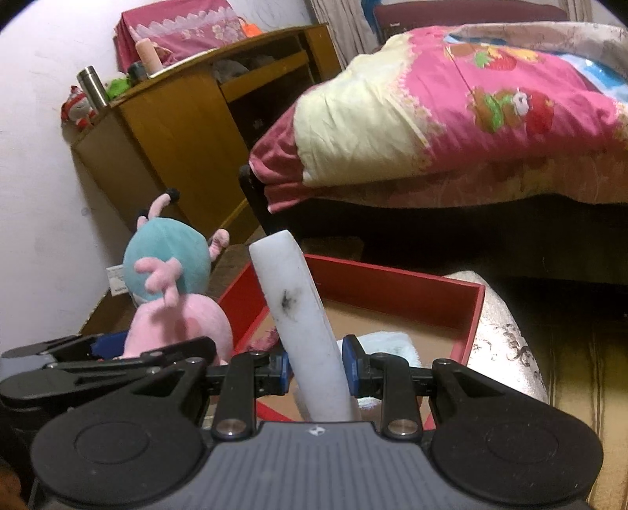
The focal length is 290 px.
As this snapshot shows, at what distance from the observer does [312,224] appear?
0.48 m

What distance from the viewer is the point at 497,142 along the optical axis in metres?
0.26

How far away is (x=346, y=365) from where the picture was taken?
0.11 meters

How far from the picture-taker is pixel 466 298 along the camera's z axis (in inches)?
9.95

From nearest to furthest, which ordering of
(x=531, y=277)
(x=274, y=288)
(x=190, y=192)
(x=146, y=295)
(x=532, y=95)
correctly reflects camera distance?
(x=274, y=288)
(x=146, y=295)
(x=532, y=95)
(x=531, y=277)
(x=190, y=192)

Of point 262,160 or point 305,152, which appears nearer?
point 305,152

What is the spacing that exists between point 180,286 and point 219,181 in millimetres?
739

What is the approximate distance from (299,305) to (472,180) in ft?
1.03

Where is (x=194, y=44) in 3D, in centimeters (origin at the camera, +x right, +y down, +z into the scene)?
(-54.5, -101.3, 91.3)

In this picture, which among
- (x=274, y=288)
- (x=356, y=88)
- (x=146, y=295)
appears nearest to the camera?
(x=274, y=288)

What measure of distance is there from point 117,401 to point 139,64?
3.222 ft

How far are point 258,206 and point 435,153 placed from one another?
1.000 ft

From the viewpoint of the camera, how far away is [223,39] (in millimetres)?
1039

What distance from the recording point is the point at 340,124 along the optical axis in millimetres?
347

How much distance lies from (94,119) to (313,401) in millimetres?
880

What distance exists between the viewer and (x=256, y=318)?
39.5cm

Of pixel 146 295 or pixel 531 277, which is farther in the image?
pixel 531 277

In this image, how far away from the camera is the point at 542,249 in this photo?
342 mm

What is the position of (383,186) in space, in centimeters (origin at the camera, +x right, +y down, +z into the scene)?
(8.9, -11.7, 37.8)

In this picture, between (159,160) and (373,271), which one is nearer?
(373,271)

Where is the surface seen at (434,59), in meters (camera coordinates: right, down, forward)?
(0.166, -0.303, 0.306)

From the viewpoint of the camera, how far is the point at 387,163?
327 mm

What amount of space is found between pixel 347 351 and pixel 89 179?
115.7 centimetres
